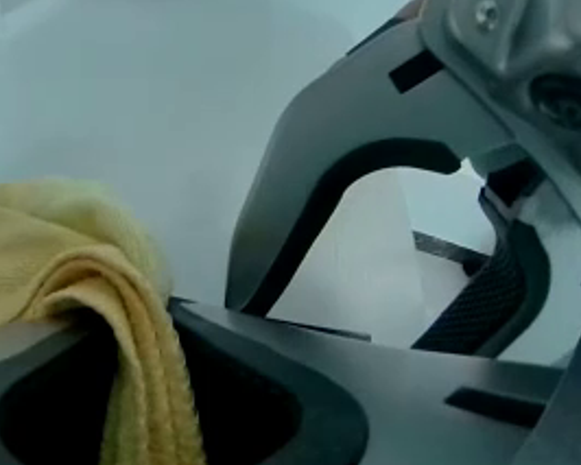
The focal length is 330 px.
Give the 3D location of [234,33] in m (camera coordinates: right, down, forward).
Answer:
(-0.044, -0.205, 0.308)

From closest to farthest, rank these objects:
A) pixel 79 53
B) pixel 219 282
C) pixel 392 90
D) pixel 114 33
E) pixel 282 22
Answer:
1. pixel 392 90
2. pixel 219 282
3. pixel 79 53
4. pixel 114 33
5. pixel 282 22

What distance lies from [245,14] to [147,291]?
374mm

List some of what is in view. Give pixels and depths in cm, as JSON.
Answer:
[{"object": "cloth", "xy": [31, 269], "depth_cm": 8.9}]

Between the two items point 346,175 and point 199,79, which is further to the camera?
point 199,79

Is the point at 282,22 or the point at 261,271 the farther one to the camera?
the point at 282,22

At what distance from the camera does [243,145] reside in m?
0.216

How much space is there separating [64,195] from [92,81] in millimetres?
142

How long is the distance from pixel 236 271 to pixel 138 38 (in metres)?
0.252

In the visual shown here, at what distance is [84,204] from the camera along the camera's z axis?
103 millimetres

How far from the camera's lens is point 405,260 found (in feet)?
0.726

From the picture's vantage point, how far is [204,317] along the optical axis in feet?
0.343

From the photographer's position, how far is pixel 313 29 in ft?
1.275

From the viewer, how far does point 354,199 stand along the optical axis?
232 millimetres

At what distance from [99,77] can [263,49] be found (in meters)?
0.178

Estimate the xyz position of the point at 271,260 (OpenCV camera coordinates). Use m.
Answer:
(-0.006, 0.009, 0.110)

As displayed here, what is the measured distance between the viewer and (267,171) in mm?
99

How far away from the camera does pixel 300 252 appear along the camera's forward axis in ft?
0.358
